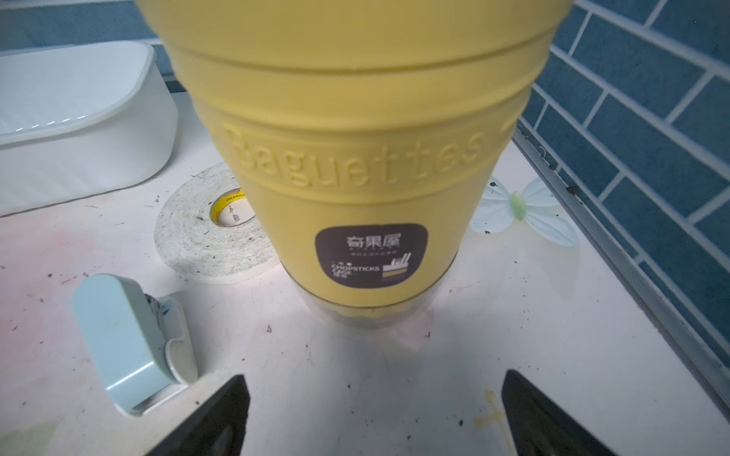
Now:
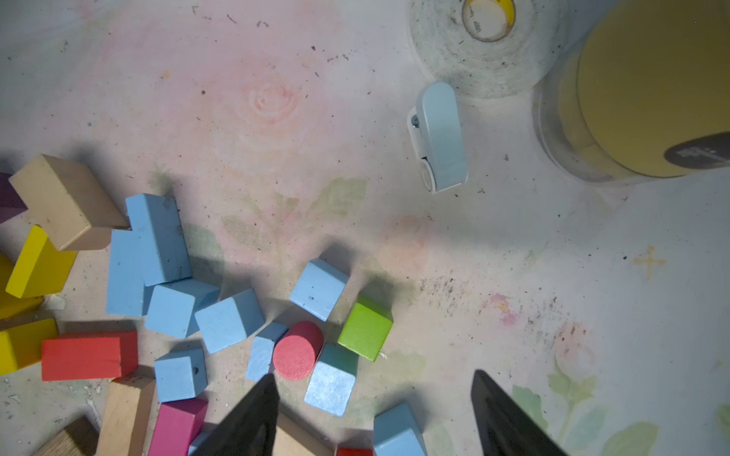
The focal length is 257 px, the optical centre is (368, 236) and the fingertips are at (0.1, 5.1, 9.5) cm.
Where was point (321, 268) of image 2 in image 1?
out of view
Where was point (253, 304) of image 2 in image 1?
out of view
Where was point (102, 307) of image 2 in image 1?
out of view
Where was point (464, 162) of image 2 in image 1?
[151, 361]
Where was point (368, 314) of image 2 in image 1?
out of view
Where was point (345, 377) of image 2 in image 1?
out of view
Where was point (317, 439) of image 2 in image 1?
out of view
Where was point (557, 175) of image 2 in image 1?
[336, 331]
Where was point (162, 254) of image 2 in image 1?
out of view
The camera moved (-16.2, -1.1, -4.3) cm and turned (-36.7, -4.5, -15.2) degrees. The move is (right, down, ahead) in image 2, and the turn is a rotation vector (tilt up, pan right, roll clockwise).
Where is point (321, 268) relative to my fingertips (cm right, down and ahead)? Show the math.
Same point in image 1: out of view, so can't triangulate
Depth by eye ≈ 18.3 cm
Right of the camera ≈ -3.3 cm
Down from the camera ≈ 2.1 cm
Offset = (right, down, depth) - fingertips = (-3.3, 2.1, 18.3) - (0.1, 5.1, 9.5) = (-3.4, -3.0, 8.8) cm
Is that point where the fingertips would close? no
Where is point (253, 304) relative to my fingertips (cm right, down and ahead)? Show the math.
Same point in image 1: out of view, so can't triangulate
Depth by eye ≈ 20.2 cm
Right of the camera ≈ -9.1 cm
Down from the camera ≈ 5.0 cm
Offset = (right, down, depth) - fingertips = (-9.1, 5.0, 20.2) - (0.1, 5.1, 9.5) = (-9.2, -0.1, 10.7) cm
Is that point where the fingertips would close? no
